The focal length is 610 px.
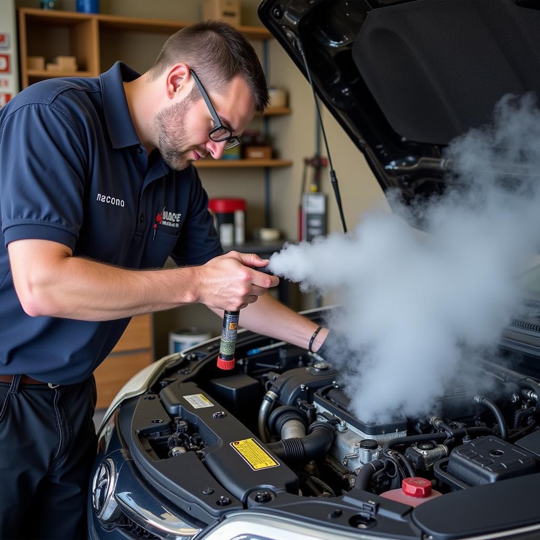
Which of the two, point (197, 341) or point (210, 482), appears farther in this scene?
point (197, 341)

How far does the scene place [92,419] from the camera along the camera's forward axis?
1742 mm

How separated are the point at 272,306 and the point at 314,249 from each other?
40 centimetres

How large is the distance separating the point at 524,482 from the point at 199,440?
27.5 inches

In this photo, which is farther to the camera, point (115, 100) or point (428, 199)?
point (428, 199)

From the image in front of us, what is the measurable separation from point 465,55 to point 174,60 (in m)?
0.69

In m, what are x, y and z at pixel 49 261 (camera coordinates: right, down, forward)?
(-0.43, -0.02, 1.21)

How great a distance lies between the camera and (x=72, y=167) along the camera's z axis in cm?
135

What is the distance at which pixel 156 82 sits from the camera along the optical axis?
5.08 feet

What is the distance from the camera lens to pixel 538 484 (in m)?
1.05

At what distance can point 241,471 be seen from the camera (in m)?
1.17

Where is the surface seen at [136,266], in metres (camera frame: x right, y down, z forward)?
(-0.37, -0.01, 1.71)

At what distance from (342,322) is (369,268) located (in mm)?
274

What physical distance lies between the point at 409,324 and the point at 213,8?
11.2 ft

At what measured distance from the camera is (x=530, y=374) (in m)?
1.61

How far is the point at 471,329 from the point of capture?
5.48 ft

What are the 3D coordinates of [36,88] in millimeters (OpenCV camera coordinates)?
(-525, -407, 1375)

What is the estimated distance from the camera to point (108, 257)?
152 centimetres

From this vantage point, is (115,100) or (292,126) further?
(292,126)

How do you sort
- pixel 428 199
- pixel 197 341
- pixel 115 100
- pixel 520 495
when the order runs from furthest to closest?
pixel 197 341 → pixel 428 199 → pixel 115 100 → pixel 520 495

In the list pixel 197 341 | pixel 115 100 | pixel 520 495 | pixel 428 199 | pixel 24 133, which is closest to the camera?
pixel 520 495

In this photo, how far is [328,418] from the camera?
148 centimetres

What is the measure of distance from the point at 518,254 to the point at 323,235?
249cm
